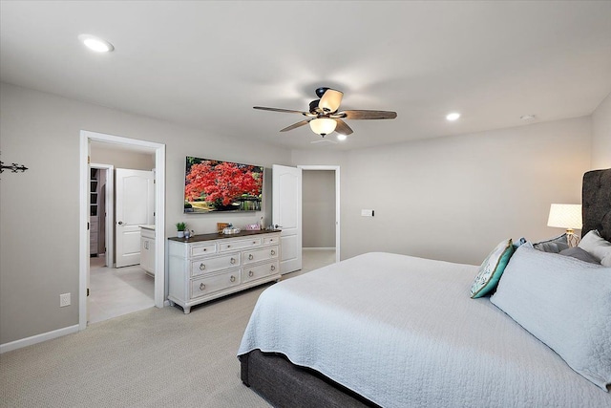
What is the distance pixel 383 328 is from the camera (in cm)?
135

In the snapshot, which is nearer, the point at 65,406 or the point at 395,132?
the point at 65,406

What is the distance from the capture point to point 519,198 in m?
3.64

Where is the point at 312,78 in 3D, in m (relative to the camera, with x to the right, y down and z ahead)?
(0.06, -1.06, 2.26)

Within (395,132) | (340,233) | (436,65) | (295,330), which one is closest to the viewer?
(295,330)

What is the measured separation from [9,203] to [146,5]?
2315 millimetres

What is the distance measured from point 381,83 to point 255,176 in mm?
2661

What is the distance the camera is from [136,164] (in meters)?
5.85

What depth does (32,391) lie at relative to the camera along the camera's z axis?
6.19ft

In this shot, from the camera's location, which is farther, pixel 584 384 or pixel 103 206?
pixel 103 206

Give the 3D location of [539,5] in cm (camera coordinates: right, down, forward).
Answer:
(126, -106, 144)

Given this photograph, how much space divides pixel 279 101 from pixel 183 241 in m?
2.01

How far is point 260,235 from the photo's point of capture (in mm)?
4086

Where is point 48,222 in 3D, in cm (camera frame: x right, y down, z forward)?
(-252, 18, 262)

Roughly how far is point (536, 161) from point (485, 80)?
1.99m

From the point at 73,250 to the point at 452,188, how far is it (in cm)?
496

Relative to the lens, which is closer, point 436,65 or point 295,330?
point 295,330

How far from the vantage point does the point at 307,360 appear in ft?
5.12

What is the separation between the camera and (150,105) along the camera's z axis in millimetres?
2920

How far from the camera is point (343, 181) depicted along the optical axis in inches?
209

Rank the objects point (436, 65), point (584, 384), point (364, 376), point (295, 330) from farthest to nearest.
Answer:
point (436, 65) → point (295, 330) → point (364, 376) → point (584, 384)

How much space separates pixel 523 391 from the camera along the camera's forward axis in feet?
3.21

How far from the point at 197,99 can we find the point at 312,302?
2.32 metres
